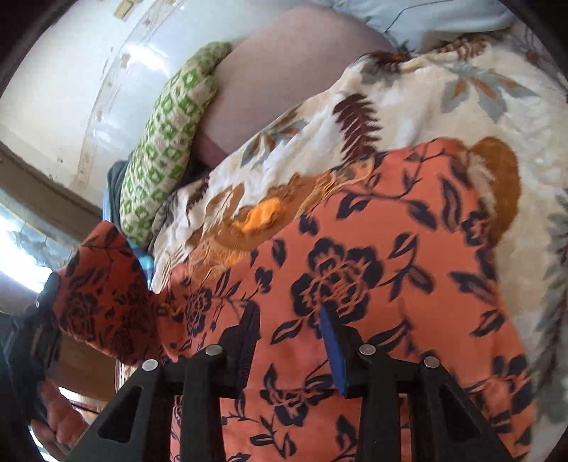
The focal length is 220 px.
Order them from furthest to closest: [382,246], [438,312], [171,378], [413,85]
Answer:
[413,85] > [382,246] > [438,312] > [171,378]

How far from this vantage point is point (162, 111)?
33.6 centimetres

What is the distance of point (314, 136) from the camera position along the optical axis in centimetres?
25.6

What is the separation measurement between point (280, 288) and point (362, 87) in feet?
0.913

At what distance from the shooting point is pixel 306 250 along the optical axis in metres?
0.184

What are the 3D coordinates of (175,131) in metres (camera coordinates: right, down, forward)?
(-0.238, -0.252, 0.367)

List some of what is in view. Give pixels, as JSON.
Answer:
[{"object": "garment", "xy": [107, 283]}]

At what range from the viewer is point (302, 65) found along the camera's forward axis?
304mm

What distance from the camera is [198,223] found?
407mm

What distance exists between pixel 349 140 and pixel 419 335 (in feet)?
0.728

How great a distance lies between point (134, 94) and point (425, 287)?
3.306 feet

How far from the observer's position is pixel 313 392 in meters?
0.134

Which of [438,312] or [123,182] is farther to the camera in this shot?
[123,182]

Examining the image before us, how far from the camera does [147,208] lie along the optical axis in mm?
476

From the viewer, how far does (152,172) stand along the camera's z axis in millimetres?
415

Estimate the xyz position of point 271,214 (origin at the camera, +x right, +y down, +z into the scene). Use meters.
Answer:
(-0.018, -0.040, 0.243)

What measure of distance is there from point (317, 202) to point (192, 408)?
193mm

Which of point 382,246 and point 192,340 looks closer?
point 382,246
